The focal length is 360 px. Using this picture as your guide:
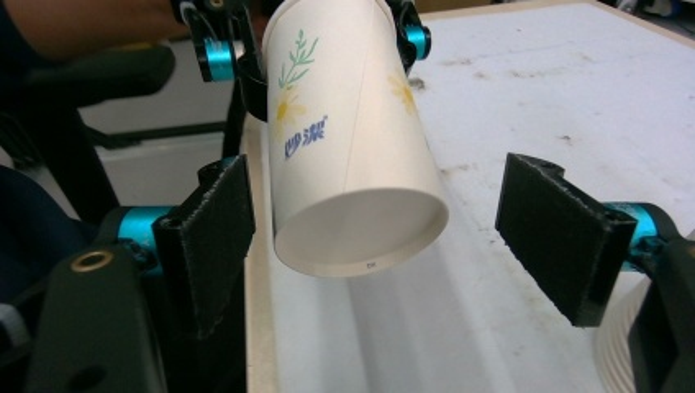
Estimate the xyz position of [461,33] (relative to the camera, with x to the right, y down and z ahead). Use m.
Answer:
(0.152, -0.216, 0.472)

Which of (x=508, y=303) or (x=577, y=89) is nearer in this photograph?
(x=508, y=303)

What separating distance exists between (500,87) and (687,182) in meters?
0.175

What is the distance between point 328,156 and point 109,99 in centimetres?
37.1

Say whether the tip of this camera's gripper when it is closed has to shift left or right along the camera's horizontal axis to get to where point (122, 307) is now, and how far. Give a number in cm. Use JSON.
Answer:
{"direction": "left", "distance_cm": 4.5}

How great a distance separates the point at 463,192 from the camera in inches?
10.35

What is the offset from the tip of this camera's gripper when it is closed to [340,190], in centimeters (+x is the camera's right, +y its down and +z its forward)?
(-1.1, -0.8, -1.6)

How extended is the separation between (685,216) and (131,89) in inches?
18.77

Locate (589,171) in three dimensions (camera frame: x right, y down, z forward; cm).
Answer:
(18.7, -1.9, 27.3)

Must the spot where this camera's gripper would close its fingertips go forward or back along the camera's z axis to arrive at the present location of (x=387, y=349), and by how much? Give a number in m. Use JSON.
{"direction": "forward", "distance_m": 0.073}

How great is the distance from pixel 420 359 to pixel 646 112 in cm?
32.1

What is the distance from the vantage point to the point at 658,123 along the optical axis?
31.2 centimetres

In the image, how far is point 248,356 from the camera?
0.186 meters

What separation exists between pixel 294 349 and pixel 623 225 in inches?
6.51

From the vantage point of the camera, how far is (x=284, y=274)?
22.1cm

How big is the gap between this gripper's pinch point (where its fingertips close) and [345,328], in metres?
0.106

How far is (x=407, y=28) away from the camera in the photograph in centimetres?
16.1

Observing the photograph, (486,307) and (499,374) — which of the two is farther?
(486,307)

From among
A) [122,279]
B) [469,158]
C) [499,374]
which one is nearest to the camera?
[122,279]

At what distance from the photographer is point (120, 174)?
1.310m

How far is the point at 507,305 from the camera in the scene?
0.651 feet

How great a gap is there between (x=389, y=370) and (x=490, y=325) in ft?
0.199

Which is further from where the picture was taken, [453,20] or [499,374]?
[453,20]

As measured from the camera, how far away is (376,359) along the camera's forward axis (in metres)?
0.182

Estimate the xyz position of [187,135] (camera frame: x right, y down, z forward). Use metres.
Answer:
(-0.662, -0.252, 1.474)

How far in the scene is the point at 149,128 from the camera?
4.973 ft

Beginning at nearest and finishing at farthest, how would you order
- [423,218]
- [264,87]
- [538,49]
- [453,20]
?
[423,218], [264,87], [538,49], [453,20]
